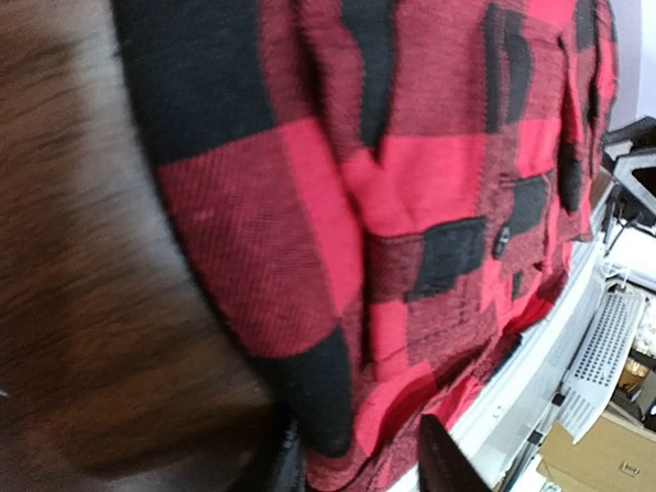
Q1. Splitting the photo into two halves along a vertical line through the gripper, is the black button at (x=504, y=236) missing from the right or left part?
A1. Left

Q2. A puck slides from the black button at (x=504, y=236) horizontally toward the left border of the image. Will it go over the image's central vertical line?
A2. Yes

